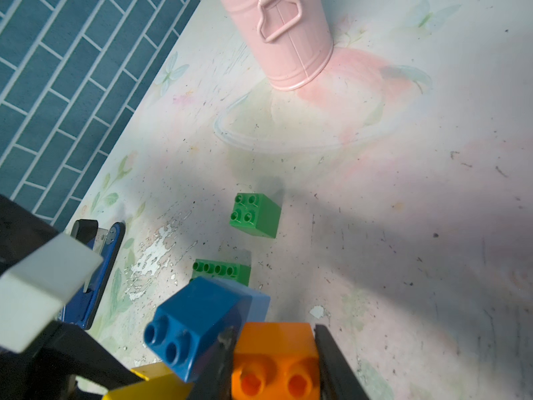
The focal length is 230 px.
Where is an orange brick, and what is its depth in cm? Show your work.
Position in the image: (275, 359)
Edge pixels: (233, 361), (318, 361)
Apparent span = 318 - 233 = 85 px
True span ≈ 2.8 cm
Distance from the camera = focal length * true span / apparent span = 230 * 2.8 / 85 = 7.6 cm
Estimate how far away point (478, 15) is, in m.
0.21
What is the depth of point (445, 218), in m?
0.17
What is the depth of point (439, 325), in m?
0.15
